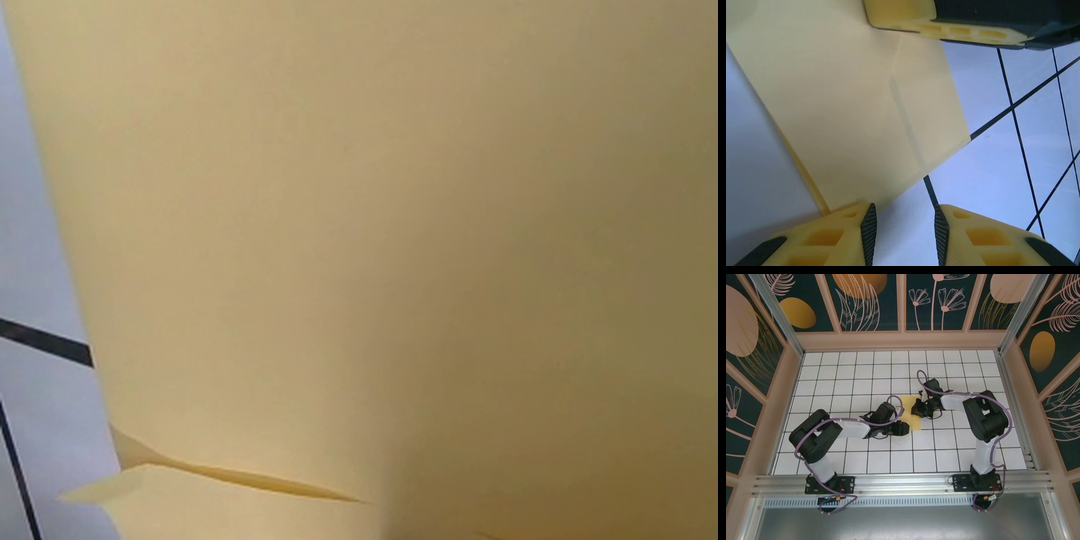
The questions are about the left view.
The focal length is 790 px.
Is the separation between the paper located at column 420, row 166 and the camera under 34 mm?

No

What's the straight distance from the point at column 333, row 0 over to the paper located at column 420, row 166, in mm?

Roughly 17 mm

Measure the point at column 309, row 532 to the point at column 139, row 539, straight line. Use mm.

Roughly 46 mm

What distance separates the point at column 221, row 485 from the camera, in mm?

Roughly 110 mm

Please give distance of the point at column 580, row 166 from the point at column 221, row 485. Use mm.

Roughly 71 mm

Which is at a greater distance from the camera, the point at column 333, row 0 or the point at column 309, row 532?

The point at column 309, row 532

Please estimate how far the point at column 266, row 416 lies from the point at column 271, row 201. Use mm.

Roughly 29 mm

